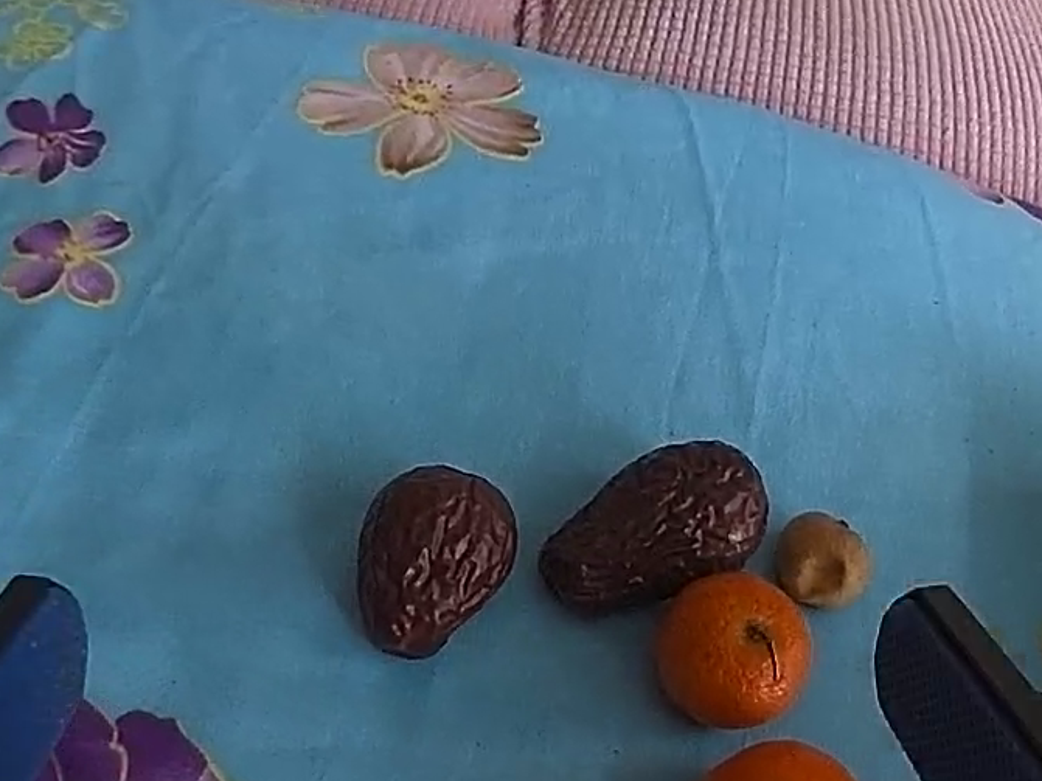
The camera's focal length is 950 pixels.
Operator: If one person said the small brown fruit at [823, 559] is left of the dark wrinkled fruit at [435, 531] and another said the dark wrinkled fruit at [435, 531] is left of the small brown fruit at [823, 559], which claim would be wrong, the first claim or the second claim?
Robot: The first claim
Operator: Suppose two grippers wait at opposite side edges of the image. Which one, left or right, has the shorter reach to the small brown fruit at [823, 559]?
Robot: Right
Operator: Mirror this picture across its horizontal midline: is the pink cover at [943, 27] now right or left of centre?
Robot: Right
